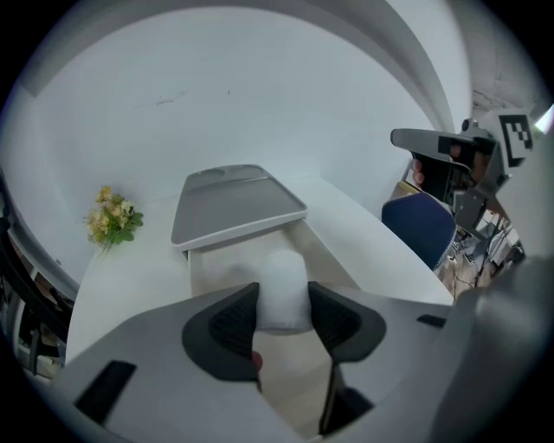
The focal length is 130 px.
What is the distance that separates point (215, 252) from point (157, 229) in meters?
0.18

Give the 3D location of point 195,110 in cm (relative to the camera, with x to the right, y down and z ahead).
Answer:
(-21.5, -28.7, 24.2)

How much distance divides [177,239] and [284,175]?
41.0cm

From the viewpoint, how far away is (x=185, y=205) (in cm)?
19.1

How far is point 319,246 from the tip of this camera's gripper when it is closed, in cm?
8.9

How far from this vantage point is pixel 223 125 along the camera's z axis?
297 millimetres

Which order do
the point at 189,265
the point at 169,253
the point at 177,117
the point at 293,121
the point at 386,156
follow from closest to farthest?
the point at 189,265
the point at 169,253
the point at 177,117
the point at 293,121
the point at 386,156

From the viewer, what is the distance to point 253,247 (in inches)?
9.22

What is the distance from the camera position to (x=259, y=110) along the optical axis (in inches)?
11.91

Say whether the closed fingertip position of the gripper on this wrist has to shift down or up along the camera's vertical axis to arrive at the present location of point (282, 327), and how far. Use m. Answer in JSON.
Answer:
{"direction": "down", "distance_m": 0.019}

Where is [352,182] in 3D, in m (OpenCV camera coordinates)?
(0.401, -0.207, 0.636)

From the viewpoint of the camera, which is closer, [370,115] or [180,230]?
[180,230]

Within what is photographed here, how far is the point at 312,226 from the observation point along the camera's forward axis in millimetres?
298

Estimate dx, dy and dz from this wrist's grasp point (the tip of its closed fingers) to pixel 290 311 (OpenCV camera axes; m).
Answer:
(0.000, 0.009, -0.030)

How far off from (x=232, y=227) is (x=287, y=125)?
1.242ft

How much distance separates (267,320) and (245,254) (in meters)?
0.15

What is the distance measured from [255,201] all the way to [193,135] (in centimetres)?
28.7

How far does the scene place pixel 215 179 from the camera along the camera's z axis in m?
0.26

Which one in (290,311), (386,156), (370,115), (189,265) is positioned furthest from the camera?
(386,156)

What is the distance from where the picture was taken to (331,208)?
0.36 m

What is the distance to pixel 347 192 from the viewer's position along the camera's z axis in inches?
26.19

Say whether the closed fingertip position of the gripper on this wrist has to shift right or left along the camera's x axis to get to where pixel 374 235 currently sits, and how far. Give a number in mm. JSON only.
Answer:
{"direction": "right", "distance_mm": 235}

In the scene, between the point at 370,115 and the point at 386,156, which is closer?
the point at 370,115

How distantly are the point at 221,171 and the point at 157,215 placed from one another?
0.706 feet

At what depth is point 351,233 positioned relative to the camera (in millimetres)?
289

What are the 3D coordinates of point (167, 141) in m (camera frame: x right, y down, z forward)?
(-0.301, -0.217, 0.257)

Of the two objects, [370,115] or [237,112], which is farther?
[370,115]
